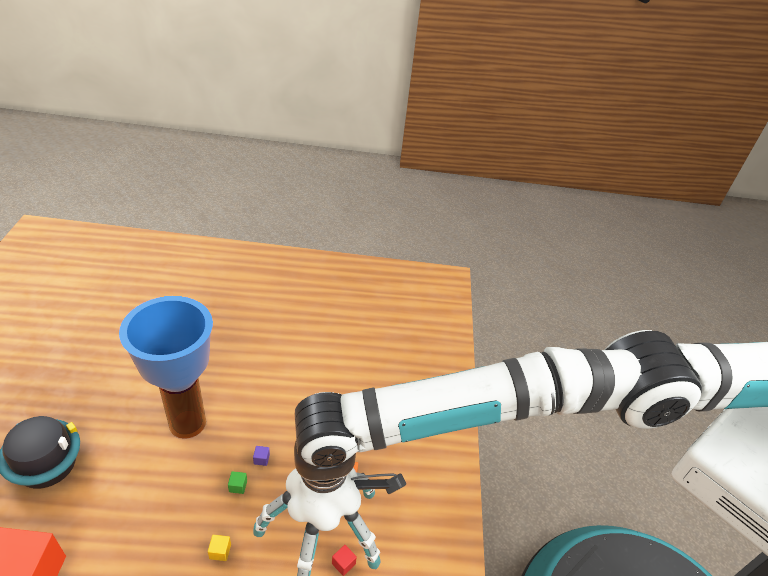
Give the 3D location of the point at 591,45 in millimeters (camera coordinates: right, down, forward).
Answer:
(974, -1139, 2845)

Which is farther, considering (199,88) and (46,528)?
(199,88)

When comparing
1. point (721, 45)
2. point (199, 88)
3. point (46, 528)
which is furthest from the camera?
point (199, 88)

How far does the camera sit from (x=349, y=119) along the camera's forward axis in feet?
10.892

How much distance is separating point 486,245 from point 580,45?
1.032 metres

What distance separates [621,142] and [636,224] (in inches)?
17.14

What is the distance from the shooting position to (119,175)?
305.8 centimetres

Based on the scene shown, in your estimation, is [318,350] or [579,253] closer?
[318,350]

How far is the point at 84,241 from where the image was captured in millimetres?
1558

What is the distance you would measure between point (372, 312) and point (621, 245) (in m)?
1.989

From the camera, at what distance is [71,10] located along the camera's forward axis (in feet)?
9.944

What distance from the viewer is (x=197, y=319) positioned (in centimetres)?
106.1

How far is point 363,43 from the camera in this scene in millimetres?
3036

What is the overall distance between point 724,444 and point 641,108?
8.396 ft

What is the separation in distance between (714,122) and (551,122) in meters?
0.807

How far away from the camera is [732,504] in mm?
844

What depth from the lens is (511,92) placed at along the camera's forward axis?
3.027 meters

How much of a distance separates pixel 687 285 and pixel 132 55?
118.34 inches

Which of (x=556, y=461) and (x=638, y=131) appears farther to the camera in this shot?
(x=638, y=131)

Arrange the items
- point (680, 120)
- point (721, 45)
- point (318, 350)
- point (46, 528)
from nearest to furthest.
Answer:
point (46, 528)
point (318, 350)
point (721, 45)
point (680, 120)

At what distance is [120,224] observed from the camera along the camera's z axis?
277.7cm

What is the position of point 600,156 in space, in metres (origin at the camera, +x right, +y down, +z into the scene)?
(1.153, -0.700, 3.228)

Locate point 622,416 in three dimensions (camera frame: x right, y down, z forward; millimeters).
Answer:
(292, 157, 743)
